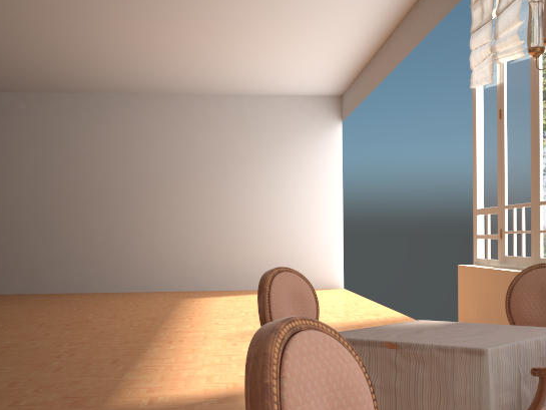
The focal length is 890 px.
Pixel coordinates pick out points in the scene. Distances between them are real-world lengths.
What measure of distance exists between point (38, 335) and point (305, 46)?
20.3 ft

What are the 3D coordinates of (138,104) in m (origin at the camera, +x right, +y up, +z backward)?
(-2.69, 2.00, -18.29)

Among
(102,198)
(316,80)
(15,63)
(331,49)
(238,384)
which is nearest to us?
(238,384)

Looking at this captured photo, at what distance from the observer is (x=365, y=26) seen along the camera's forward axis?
12.5 metres

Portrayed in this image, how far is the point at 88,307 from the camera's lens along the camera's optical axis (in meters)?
14.3

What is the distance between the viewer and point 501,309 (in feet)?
22.4

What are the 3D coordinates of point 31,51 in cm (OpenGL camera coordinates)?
(-373, 237, -1428)

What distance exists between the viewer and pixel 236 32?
1290cm

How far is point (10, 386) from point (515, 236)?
4.02 meters

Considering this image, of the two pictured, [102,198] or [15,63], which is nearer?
[15,63]

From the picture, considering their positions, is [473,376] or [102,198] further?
[102,198]

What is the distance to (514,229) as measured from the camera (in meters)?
6.99

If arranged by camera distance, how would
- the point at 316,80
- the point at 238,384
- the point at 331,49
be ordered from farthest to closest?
the point at 316,80
the point at 331,49
the point at 238,384

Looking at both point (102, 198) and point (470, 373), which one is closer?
point (470, 373)

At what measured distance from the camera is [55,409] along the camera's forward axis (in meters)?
5.66

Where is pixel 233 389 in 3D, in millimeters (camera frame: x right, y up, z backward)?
(-276, -1304, -6258)

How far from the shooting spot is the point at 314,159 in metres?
18.4

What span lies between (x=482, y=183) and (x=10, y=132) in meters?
12.5

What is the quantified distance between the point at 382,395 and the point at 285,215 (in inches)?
593

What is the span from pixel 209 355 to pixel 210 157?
34.4 ft

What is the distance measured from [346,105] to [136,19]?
21.5 feet

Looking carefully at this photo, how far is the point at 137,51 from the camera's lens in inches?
561

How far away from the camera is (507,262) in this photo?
715cm
